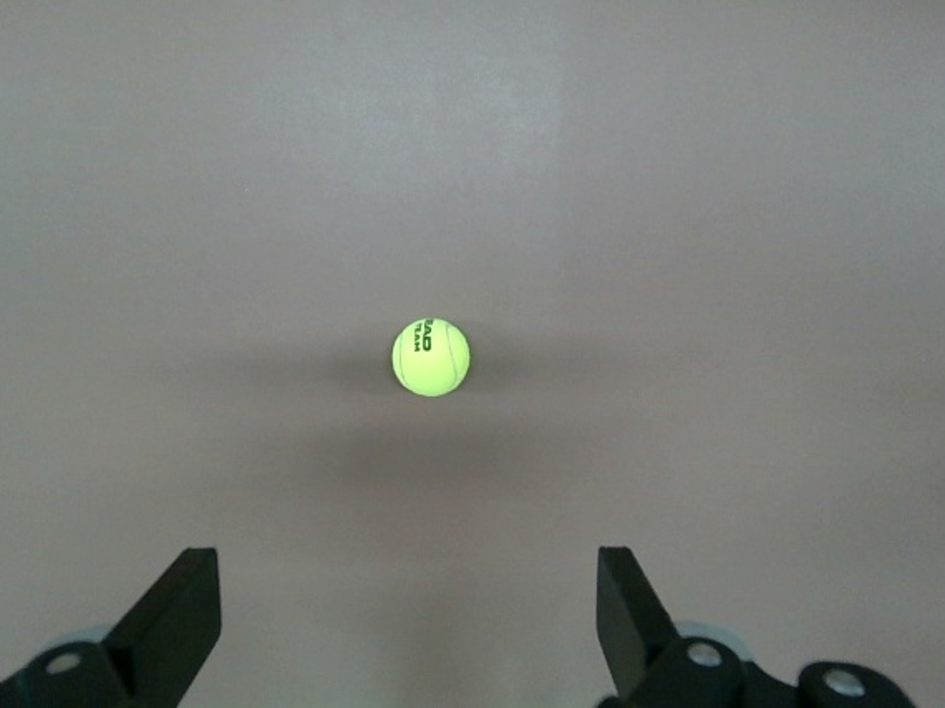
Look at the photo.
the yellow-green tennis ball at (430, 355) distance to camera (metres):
0.51
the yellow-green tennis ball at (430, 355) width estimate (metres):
0.06
